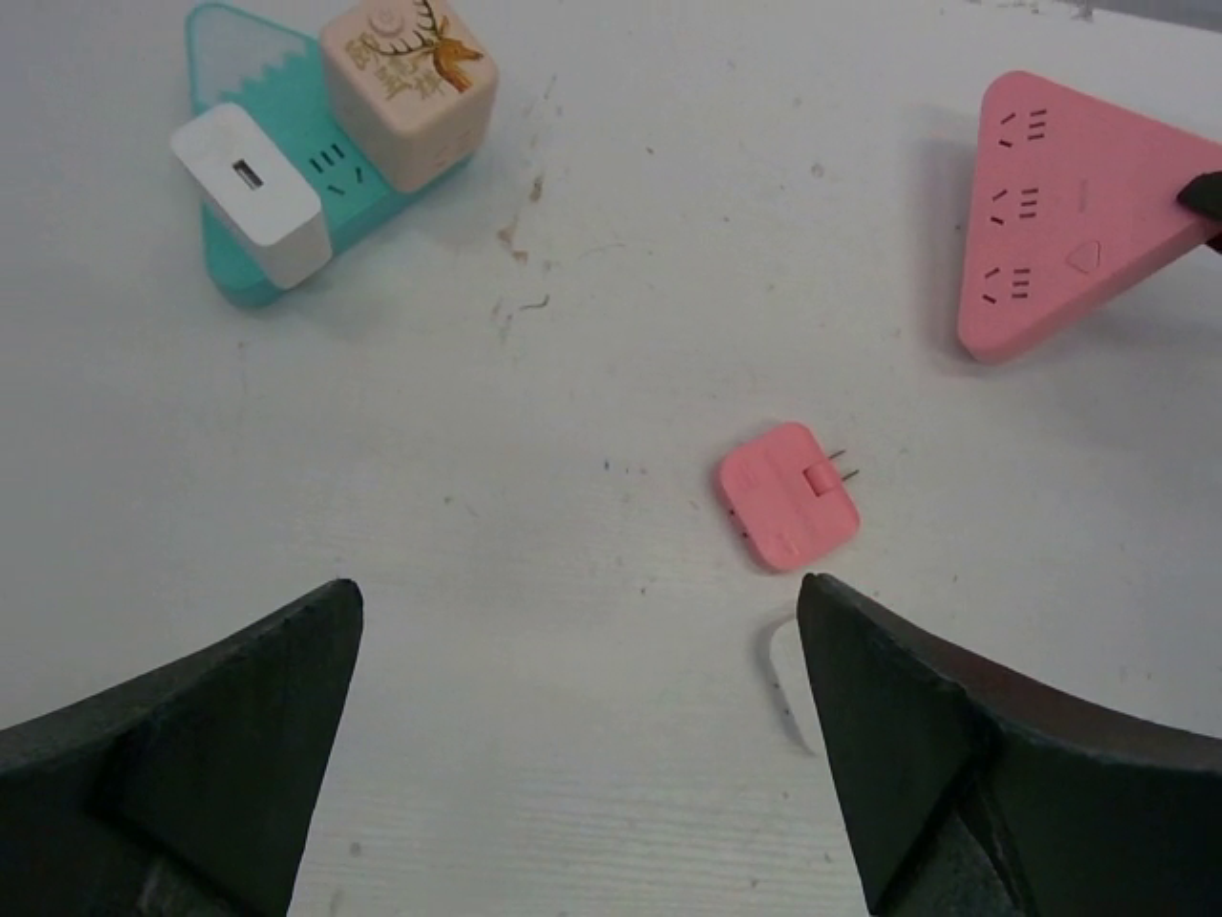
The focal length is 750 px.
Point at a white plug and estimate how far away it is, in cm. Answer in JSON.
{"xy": [256, 191], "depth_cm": 28.2}
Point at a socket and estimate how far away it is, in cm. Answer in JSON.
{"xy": [1075, 218], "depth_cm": 35.7}
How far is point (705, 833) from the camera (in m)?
0.332
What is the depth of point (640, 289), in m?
0.390
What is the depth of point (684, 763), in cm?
33.8
